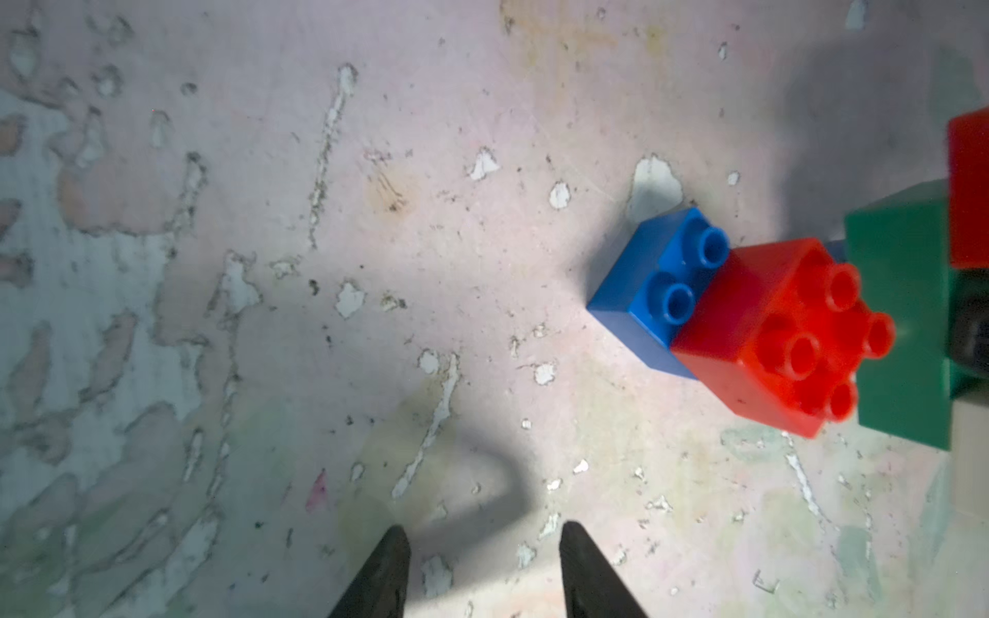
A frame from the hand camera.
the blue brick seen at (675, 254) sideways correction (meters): 0.05 to the right
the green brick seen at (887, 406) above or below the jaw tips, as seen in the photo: above
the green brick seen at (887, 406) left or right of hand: right
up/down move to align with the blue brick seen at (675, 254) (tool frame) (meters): 0.06 up
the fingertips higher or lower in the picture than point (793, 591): higher
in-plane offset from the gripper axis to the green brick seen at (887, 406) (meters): 0.12 to the right and 0.02 up
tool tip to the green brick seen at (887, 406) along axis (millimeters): 22
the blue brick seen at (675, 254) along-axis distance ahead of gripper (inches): 1
